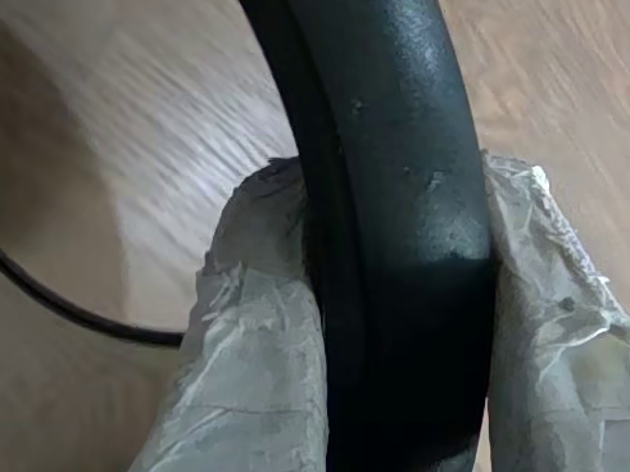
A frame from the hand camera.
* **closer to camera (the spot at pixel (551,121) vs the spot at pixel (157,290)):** spot at pixel (157,290)
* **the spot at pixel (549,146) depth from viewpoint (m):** 0.670
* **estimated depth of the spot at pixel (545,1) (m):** 0.691
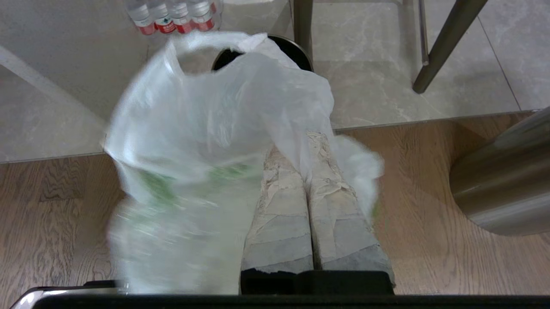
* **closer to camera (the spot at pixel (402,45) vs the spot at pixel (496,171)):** spot at pixel (496,171)
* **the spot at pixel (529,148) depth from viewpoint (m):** 0.517
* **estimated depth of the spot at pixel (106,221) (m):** 0.744
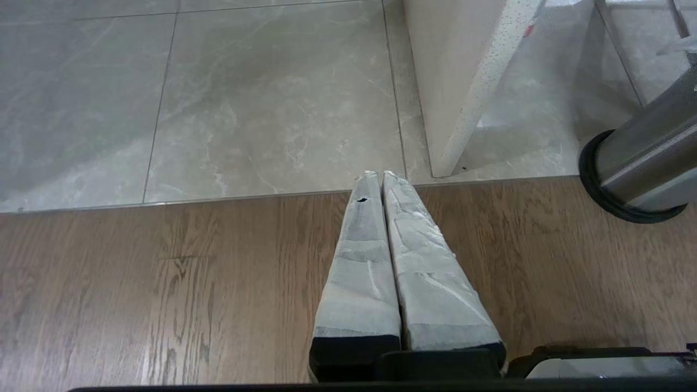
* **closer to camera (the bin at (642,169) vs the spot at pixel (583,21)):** bin at (642,169)
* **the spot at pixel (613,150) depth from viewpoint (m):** 0.722
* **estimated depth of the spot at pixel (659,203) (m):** 0.701
